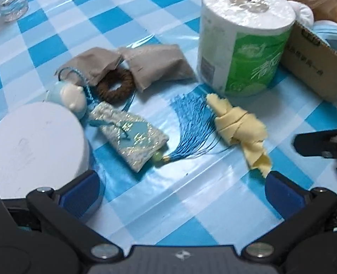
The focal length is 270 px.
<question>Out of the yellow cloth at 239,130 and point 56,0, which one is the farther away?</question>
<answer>Point 56,0.</answer>
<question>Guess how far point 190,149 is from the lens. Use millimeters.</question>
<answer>259 mm.</answer>
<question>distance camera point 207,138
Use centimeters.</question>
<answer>26.4 cm.</answer>
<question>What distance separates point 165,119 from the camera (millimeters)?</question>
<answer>278 mm.</answer>
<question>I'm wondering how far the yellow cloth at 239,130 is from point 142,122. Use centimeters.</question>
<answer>9.4 cm.</answer>
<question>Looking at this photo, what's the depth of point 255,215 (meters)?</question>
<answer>0.221 m.</answer>
